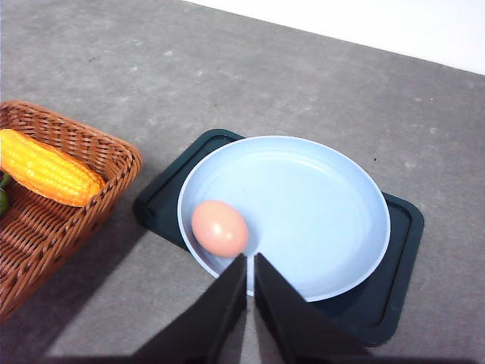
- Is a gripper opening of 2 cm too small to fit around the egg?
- yes
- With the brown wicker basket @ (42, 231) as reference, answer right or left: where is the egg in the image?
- right
